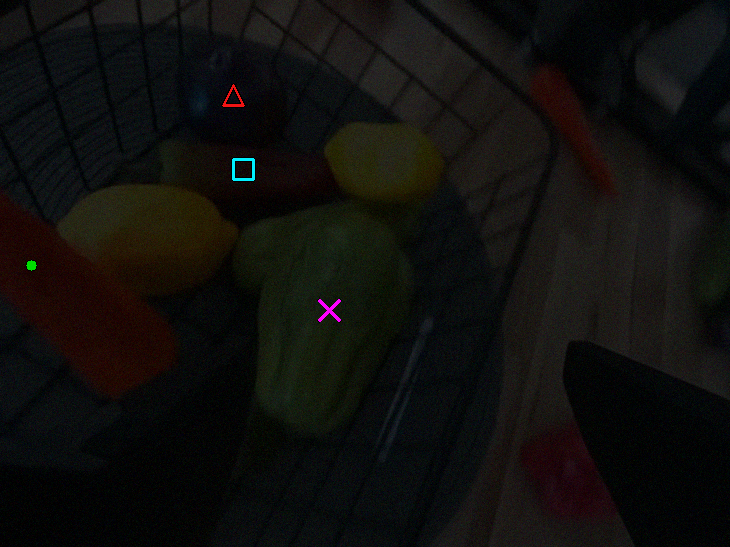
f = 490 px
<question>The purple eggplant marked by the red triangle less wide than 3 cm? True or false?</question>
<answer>false</answer>
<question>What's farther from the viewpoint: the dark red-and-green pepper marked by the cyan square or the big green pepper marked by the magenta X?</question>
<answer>the dark red-and-green pepper</answer>
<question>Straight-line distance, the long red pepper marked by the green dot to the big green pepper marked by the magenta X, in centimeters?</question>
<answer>11 cm</answer>
